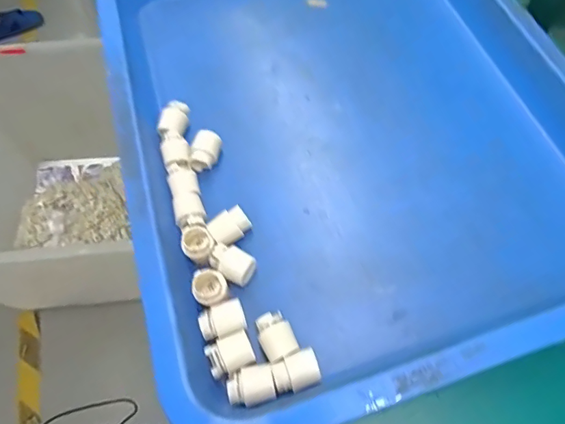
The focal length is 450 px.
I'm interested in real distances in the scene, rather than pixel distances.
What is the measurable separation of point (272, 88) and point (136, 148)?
124mm

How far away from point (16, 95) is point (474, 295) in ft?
3.856

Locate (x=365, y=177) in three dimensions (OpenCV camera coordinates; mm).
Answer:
(63, -26, 337)

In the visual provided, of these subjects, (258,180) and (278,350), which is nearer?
(278,350)

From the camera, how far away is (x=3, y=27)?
1526 mm

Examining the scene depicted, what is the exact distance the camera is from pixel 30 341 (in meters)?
1.072

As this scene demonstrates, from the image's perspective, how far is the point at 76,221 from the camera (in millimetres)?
1043

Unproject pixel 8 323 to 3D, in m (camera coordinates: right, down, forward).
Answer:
(-0.608, 0.247, 1.055)

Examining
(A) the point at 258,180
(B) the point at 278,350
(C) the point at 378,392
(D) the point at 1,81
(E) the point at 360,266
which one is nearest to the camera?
(C) the point at 378,392

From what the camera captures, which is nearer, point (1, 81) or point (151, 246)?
point (151, 246)

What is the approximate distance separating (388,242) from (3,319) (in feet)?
3.390

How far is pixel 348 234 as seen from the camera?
320mm

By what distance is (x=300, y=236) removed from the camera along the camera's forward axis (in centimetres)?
32.1

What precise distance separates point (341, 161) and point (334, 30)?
146 millimetres

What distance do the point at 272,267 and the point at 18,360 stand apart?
39.02 inches

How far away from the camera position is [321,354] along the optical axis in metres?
0.282

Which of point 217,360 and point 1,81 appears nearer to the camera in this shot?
point 217,360

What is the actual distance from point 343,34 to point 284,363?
0.293 m

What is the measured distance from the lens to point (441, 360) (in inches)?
9.72

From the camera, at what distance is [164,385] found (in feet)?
0.816

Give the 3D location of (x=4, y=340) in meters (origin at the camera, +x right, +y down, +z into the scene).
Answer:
(-0.614, 0.284, 1.052)

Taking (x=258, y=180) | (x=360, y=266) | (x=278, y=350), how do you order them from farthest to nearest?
(x=258, y=180)
(x=360, y=266)
(x=278, y=350)

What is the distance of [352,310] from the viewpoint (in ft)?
0.968
